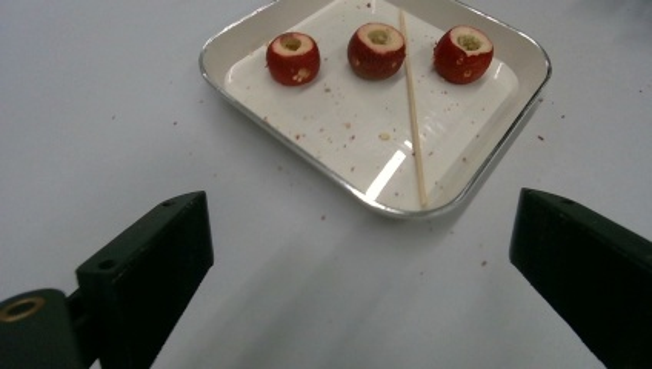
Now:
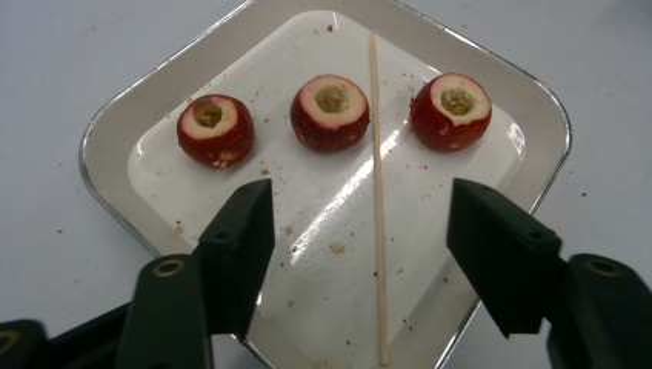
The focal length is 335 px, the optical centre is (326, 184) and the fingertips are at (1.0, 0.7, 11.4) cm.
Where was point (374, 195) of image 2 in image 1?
[409, 107]
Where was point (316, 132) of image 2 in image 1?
[369, 57]
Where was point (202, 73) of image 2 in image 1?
[277, 26]
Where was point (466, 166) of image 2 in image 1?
[475, 94]
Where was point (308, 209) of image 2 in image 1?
[361, 114]
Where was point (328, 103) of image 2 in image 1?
[375, 41]
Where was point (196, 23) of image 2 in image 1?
out of view
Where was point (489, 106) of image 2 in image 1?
[492, 45]
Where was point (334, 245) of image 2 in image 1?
[382, 135]
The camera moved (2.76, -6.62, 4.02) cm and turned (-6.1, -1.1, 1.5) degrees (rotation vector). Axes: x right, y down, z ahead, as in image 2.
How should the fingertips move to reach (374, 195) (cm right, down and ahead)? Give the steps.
Same point in image 1: (409, 107)
Lens distortion: small
Corrected for the turn = (409, 107) rotated by (6.1, 1.1, -1.5) degrees = (416, 66)
Shift in y = 66 − 195 = -129 px
Pixels from centre = 66 − 184 = -118 px
Depth = (focal length × move down − pixels from centre × move ahead) ÷ shift = (335 × (-6.62) − (-118) × 4.02) ÷ (-129) = (-2217.7 − (-474.36)) ÷ (-129) = -1743.34 ÷ (-129) = 13.5 cm
Right of the camera = (x − centre x) × depth ÷ focal length = (374 − 326) × 13.5 ÷ 335 = 1.9 cm
Down from the camera = (y − centre y) × depth ÷ focal length = (195 − 184) × 13.5 ÷ 335 = 0.4 cm
Offset = (right, down, depth) − fingertips = (1.9, 0.4, 13.5) − (1.0, 0.7, 11.4) = (0.9, -0.3, 2.1) cm
Between the fingers? no
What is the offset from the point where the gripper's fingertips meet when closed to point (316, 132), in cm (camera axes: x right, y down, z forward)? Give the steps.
Same point in image 1: (369, 57)
Lens distortion: small
Corrected for the turn = (369, 57) rotated by (6.1, 1.1, -1.5) degrees = (374, 13)
Shift in y = 13 − 132 = -119 px
Pixels from centre = 13 − 184 = -171 px
Depth = (focal length × move down − pixels from centre × move ahead) ÷ shift = (335 × (-6.62) − (-171) × 4.02) ÷ (-119) = (-2217.7 − (-687.42)) ÷ (-119) = -1530.28 ÷ (-119) = 12.9 cm
Right of the camera = (x − centre x) × depth ÷ focal length = (316 − 326) × 12.9 ÷ 335 = -0.4 cm
Down from the camera = (y − centre y) × depth ÷ focal length = (132 − 184) × 12.9 ÷ 335 = -2.0 cm
Offset = (right, down, depth) − fingertips = (-0.4, -2.0, 12.9) − (1.0, 0.7, 11.4) = (-1.4, -2.7, 1.5) cm
Between the fingers? no
